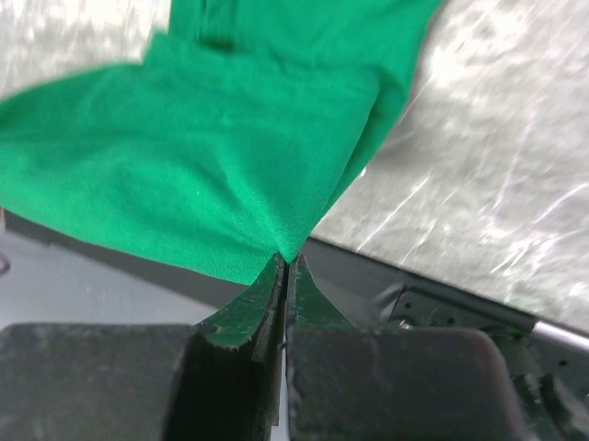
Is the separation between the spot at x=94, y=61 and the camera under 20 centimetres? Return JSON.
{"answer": false}

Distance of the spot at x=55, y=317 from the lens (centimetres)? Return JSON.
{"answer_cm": 47}

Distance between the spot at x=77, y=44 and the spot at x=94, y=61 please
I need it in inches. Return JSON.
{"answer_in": 1}

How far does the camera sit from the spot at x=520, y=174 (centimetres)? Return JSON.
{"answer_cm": 29}

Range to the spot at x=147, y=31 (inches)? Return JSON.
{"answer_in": 13}

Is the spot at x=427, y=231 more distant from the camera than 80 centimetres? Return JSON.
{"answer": false}

